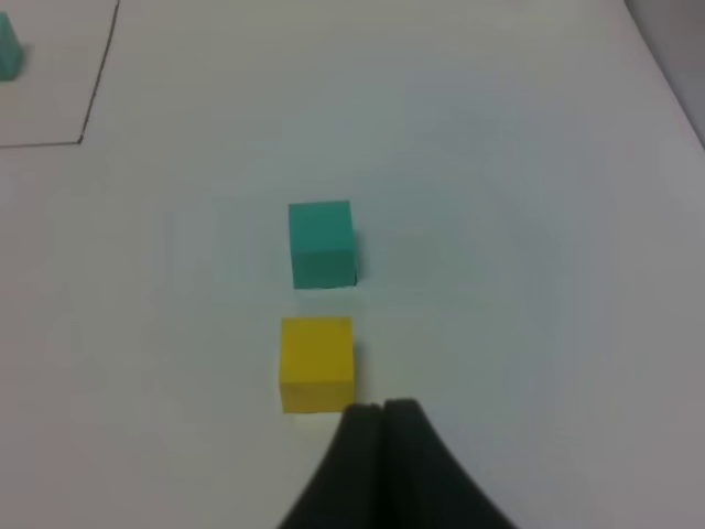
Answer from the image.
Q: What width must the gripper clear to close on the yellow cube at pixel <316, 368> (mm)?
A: 40mm.
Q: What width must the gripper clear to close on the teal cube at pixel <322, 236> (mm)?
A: 40mm.
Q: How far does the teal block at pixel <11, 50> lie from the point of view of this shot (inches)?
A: 22.2in.
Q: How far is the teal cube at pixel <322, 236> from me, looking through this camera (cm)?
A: 41.8cm.
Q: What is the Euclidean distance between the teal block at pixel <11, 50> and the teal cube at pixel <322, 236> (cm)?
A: 34.3cm.
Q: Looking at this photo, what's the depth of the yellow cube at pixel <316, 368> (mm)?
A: 361mm.
